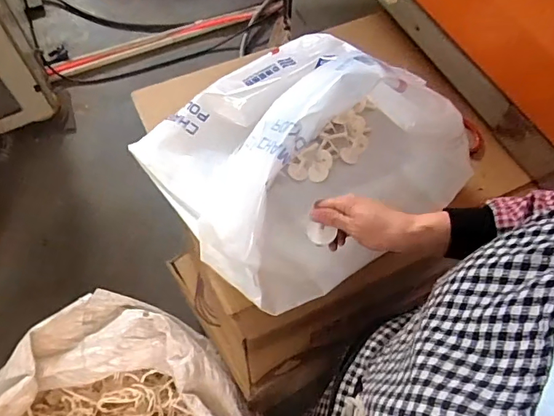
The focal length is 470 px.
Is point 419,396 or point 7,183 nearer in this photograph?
point 419,396

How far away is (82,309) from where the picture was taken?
1027mm

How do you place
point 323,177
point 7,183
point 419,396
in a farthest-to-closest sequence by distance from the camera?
1. point 7,183
2. point 323,177
3. point 419,396

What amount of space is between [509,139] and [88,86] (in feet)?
6.95

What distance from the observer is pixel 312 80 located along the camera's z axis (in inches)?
23.88

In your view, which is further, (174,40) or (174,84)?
(174,40)

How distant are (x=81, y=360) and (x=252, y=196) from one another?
25.79 inches

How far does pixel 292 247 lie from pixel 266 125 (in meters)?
0.21

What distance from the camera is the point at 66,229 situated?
6.170 feet

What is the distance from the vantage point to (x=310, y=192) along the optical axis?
0.81 metres

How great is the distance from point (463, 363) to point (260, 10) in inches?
96.30

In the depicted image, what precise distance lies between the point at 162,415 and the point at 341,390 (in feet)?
2.49

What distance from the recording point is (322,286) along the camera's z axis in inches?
26.35

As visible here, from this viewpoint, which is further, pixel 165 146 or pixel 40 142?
pixel 40 142

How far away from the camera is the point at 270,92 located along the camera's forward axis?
79.9cm

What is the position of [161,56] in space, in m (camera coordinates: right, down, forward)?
(-0.624, -0.818, 2.537)

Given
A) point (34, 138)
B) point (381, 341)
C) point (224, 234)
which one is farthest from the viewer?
point (34, 138)

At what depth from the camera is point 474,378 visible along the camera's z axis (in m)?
0.28

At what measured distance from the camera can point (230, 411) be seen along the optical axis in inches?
37.76

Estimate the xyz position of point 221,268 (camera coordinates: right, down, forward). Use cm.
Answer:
(-7.5, 8.0, 62.7)

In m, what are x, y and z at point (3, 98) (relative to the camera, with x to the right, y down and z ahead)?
(-0.984, -0.392, 1.689)

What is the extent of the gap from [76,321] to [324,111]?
764 mm

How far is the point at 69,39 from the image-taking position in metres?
2.60
